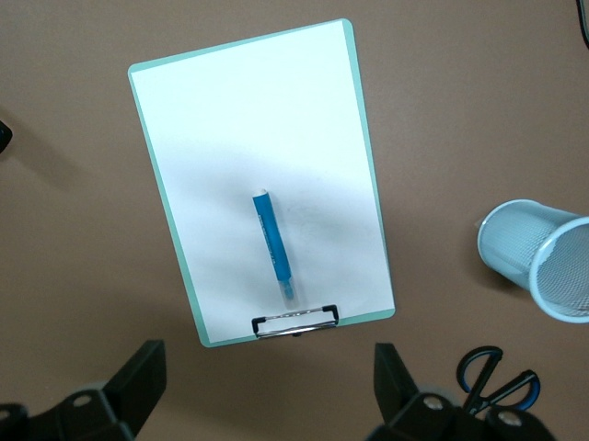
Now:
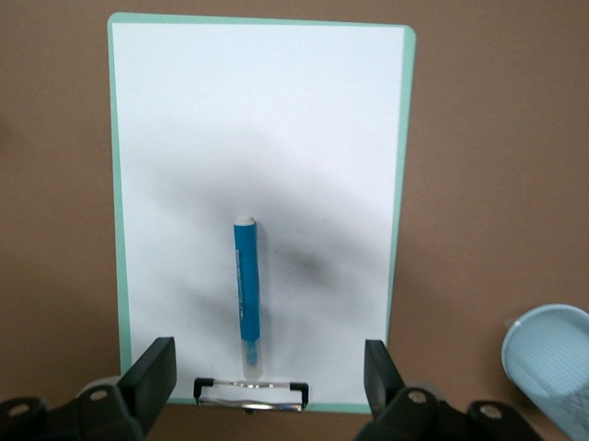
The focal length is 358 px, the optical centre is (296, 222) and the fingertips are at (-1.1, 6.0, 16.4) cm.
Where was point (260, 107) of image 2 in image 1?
[251, 107]
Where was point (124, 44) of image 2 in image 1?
[143, 86]
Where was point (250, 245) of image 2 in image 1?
[268, 209]
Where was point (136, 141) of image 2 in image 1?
[167, 154]
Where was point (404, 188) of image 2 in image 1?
[371, 140]
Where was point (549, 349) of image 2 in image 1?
[514, 236]
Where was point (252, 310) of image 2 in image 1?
[281, 257]
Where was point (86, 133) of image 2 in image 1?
[130, 157]
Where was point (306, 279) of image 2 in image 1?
[315, 226]
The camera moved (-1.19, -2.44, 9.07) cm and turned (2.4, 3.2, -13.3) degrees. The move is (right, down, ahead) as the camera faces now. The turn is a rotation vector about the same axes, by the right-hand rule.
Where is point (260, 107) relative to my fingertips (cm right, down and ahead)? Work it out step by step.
In image 1: (251, 107)
Lens distortion: small
Without the rotation = (251, 107) rotated by (-2.4, -3.2, 13.3) degrees = (257, 113)
Disparity in y = 113 - 107 = 6 px, too small to triangulate
Depth by eye ≈ 26.4 cm
Right of the camera = (x - centre x) * depth / focal length = (260 - 296) * 26.4 / 358 = -2.7 cm
Down from the camera = (y - centre y) * depth / focal length = (107 - 222) * 26.4 / 358 = -8.5 cm
Offset = (right, down, depth) - fingertips = (-2.7, -8.5, 26.4) - (-1.1, 6.0, 16.4) = (-1.6, -14.5, 10.0) cm
Between the fingers? no
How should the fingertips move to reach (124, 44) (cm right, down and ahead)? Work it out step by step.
In image 1: (143, 86)
Lens distortion: small
Without the rotation = (143, 86) rotated by (-2.4, -3.2, 13.3) degrees = (156, 66)
Disparity in x = 156 - 124 = 32 px
Pixels from centre = 156 - 296 = -140 px
Depth = (focal length * move right - pixels from centre * move ahead) / disparity = (358 * (-1.19) - (-140) * 9.07) / 32 = (-426.02 - (-1269.8)) / 32 = 843.78 / 32 = 26.4 cm
Right of the camera ≈ -12.9 cm
Down from the camera ≈ -13.3 cm
Offset = (right, down, depth) - fingertips = (-12.9, -13.3, 26.4) - (-1.1, 6.0, 16.4) = (-11.8, -19.3, 10.0) cm
Between the fingers? no
